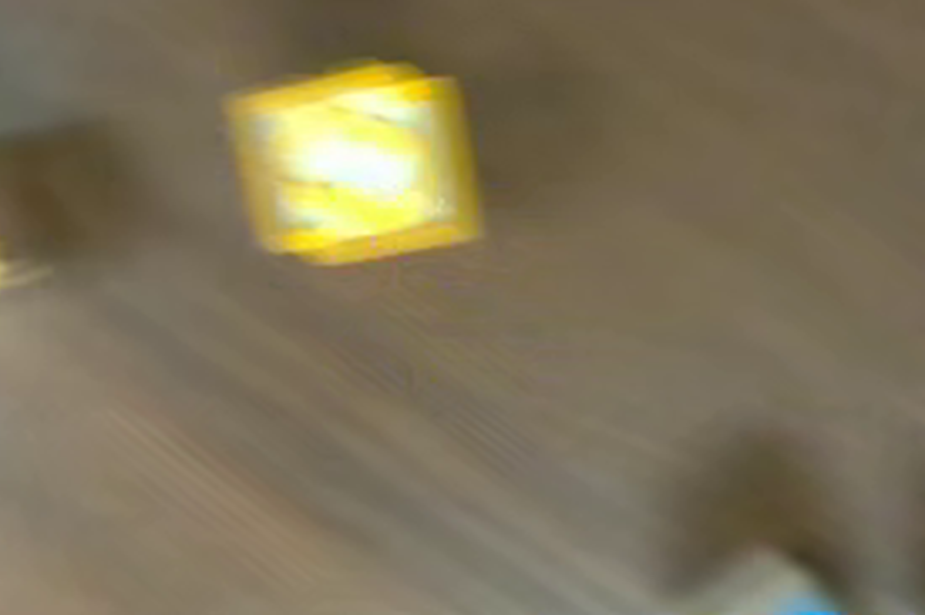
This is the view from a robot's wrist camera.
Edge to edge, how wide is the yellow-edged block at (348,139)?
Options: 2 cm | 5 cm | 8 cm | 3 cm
5 cm
